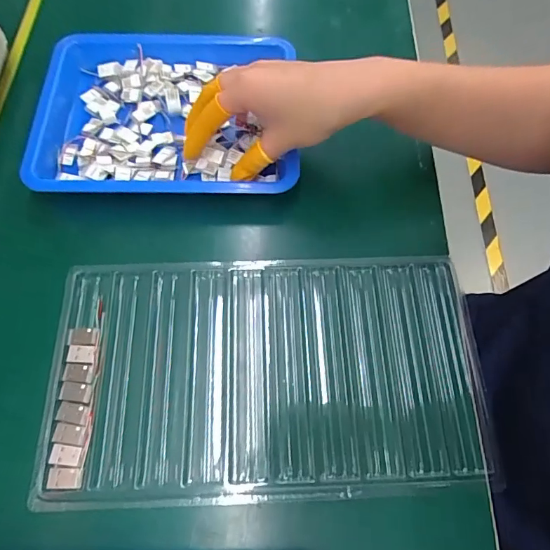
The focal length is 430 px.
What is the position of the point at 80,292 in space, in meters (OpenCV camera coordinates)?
(-0.142, 0.013, 0.319)

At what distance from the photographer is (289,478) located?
0.27 m

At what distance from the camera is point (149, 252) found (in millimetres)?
363

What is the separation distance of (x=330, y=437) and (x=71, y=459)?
0.17m

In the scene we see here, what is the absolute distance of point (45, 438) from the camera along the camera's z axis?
277 millimetres

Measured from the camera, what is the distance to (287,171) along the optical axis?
1.141 feet

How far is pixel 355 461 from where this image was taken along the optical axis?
0.909 feet

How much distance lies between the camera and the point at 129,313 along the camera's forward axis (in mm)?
315

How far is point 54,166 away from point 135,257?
0.11m

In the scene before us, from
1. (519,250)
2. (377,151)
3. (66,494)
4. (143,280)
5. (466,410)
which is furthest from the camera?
(519,250)

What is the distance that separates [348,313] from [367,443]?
0.09 meters

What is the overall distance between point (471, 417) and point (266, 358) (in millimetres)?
145

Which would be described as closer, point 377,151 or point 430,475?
point 430,475

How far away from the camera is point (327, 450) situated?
280 millimetres

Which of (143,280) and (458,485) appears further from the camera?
(143,280)

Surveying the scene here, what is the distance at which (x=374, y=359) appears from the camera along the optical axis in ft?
1.03

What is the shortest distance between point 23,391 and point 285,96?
0.910 ft

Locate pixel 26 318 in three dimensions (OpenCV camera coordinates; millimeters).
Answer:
(-189, 34, 332)

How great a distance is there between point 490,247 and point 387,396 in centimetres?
105.6

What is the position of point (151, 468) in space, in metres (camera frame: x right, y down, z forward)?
(-0.077, 0.122, 0.270)

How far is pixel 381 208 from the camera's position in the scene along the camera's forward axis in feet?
1.26

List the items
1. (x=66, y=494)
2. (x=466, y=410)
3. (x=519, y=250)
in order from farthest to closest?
(x=519, y=250) → (x=466, y=410) → (x=66, y=494)

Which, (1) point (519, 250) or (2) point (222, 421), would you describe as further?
(1) point (519, 250)
